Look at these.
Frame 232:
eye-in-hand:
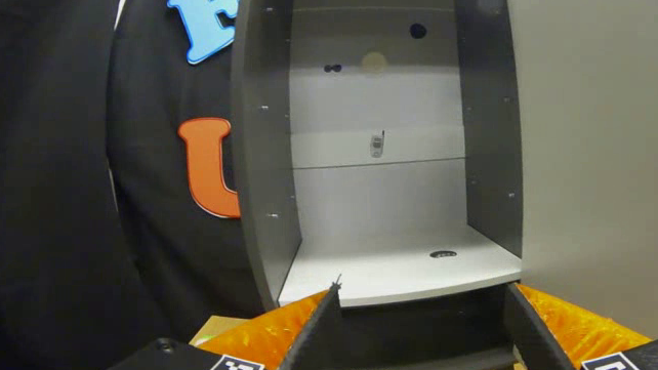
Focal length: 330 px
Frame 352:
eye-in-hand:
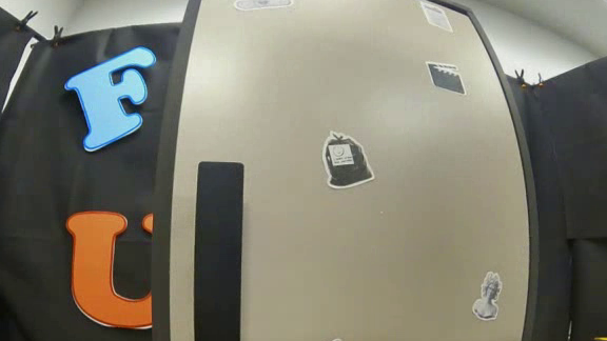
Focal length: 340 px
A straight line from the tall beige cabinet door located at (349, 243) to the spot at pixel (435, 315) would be 11cm long.
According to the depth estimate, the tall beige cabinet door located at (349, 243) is 25cm from the camera.
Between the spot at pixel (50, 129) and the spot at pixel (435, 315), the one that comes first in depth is the spot at pixel (435, 315).
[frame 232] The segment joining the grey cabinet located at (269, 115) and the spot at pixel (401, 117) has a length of 28cm.
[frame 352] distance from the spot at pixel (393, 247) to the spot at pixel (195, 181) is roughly 17cm
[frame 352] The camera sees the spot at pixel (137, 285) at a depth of 60cm.
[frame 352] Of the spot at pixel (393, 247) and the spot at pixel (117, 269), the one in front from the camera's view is the spot at pixel (393, 247).
